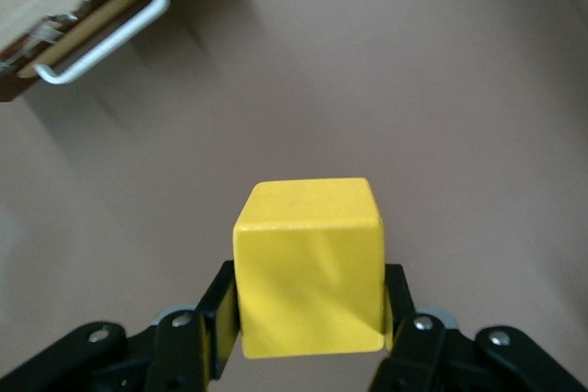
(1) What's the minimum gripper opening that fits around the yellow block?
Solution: Just about 5.0 centimeters.
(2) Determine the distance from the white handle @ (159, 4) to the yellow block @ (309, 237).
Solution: 39.7 centimeters
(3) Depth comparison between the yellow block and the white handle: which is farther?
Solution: The white handle, by depth.
